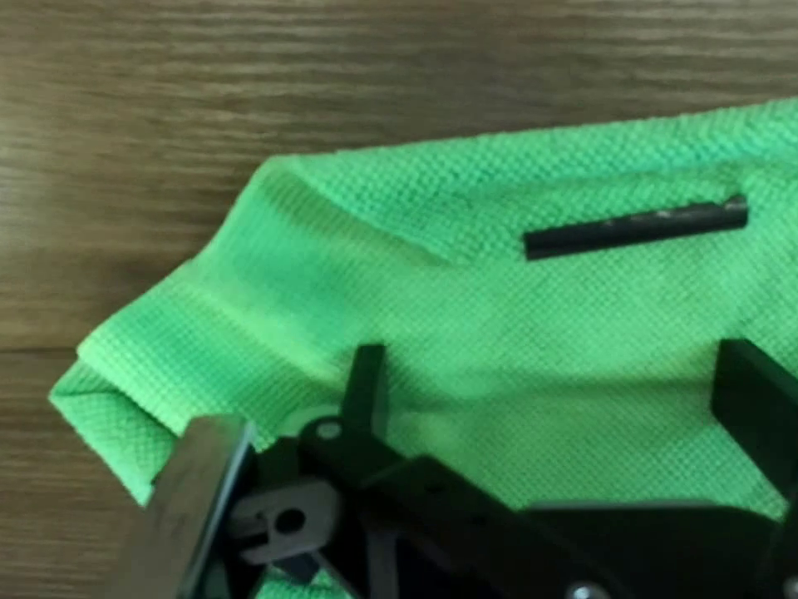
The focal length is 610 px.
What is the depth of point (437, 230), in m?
0.148
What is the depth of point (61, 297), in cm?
16.2
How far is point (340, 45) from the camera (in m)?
0.140
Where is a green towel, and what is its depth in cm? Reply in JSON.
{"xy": [534, 324], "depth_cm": 15.1}
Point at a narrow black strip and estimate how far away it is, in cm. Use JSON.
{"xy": [635, 227], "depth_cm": 14.5}
